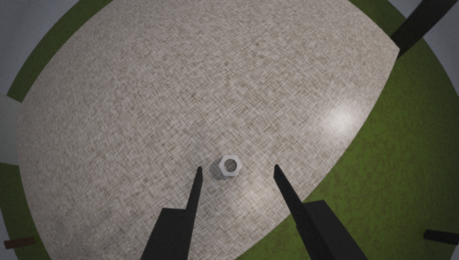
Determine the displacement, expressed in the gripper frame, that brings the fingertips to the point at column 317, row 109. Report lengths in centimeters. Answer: 20.1 to the right, 2.2 up, 23.1 forward
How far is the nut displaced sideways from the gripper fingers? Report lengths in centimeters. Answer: 1.1 to the left
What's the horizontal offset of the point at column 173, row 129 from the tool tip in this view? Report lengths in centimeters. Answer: 11.9 to the left
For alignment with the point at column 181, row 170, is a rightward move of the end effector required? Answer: No.
